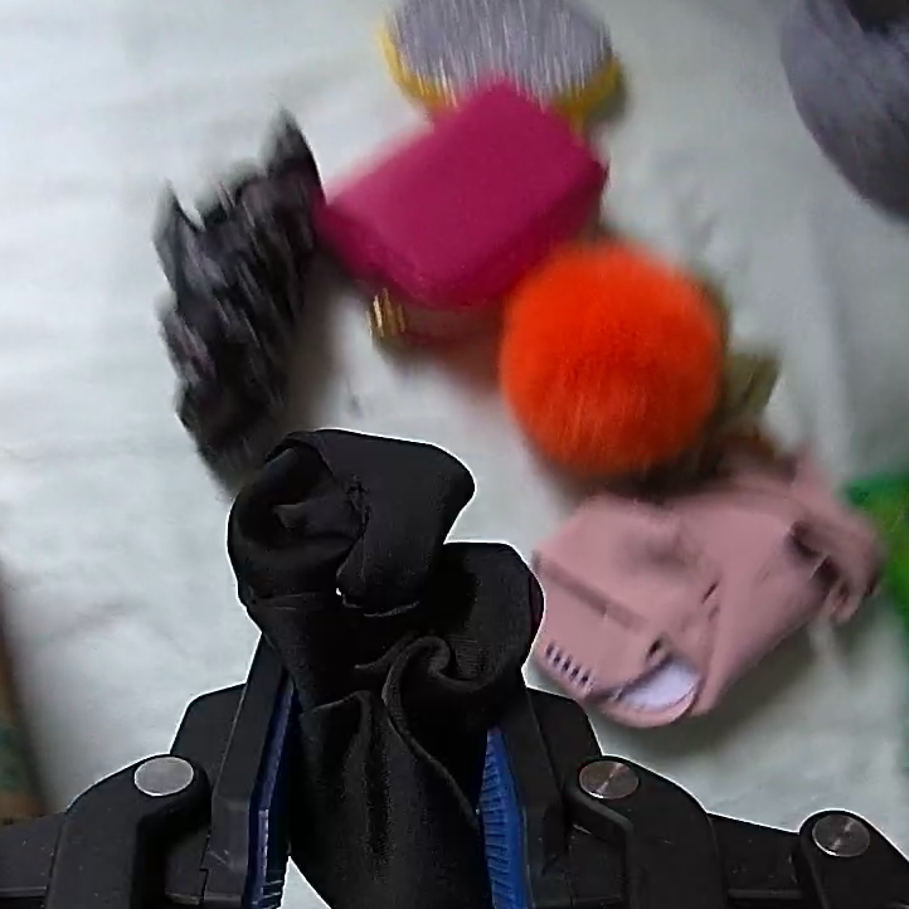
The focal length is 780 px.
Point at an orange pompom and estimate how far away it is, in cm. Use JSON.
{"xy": [608, 373], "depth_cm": 21.6}
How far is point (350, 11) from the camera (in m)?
0.34
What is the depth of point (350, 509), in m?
0.11
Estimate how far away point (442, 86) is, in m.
0.30
